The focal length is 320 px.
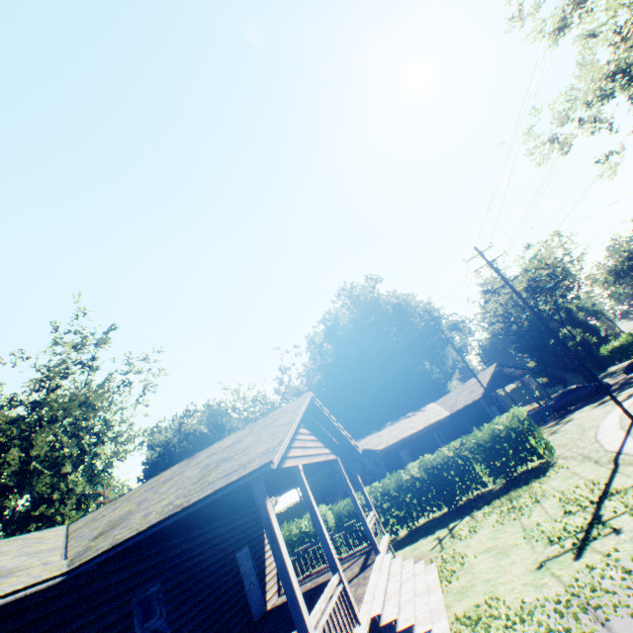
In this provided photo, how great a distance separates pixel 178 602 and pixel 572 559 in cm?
1017

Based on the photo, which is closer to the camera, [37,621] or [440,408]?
[37,621]

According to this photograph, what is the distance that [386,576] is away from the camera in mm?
9055

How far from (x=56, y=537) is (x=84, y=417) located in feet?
71.1

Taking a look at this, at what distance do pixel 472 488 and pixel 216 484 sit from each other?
15741 mm

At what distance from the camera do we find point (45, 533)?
416 inches

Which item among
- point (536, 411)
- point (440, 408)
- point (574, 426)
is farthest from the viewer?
point (440, 408)

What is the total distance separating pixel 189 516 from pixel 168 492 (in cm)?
84

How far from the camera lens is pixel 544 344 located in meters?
54.3

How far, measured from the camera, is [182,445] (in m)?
54.4

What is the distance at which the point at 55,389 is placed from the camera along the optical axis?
1071 inches

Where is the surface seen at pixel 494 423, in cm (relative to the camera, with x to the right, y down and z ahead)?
(969, 586, 1728)

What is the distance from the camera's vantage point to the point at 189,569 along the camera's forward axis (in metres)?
9.76

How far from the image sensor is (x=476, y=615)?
7.12m

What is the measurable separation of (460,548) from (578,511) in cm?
406

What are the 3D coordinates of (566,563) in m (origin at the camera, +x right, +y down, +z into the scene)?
(5.75, 5.68, 7.28)

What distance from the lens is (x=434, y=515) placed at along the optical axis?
54.5 feet

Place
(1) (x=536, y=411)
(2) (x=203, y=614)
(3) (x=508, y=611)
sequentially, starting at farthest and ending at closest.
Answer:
(1) (x=536, y=411)
(2) (x=203, y=614)
(3) (x=508, y=611)

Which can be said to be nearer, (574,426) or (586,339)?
(574,426)

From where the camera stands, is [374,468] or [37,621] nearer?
[37,621]

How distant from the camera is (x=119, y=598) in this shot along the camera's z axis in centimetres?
752

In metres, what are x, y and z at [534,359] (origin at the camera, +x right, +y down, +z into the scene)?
(39.94, 7.88, 57.97)

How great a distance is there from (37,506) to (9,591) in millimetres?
45742
